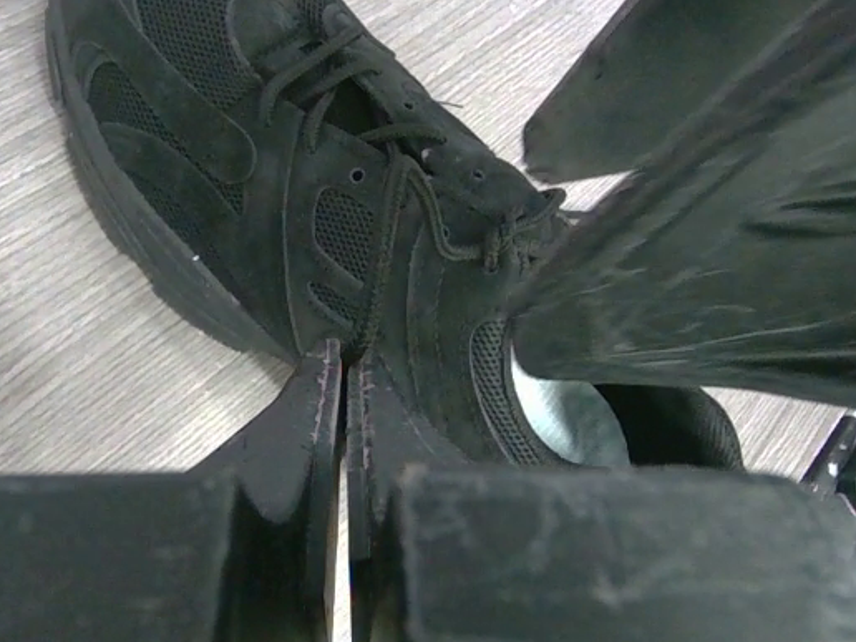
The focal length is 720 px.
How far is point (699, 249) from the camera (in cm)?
8.2
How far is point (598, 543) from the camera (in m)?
0.032
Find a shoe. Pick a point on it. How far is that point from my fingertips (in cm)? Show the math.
Where the fingertips would meet: pixel (337, 363), depth ≈ 14.9 cm
Shoe: pixel (316, 213), depth ≈ 20.7 cm
Ahead = object depth - fingertip depth = 20.7 - 14.9 = 5.8 cm
Right of the fingertips ≈ -0.8 cm
Down from the fingertips ≈ -3.6 cm
Straight-line distance = √(ahead² + right² + down²) = √(5.8² + (-0.8)² + (-3.6)²) = 6.9 cm
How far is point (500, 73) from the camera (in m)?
0.339
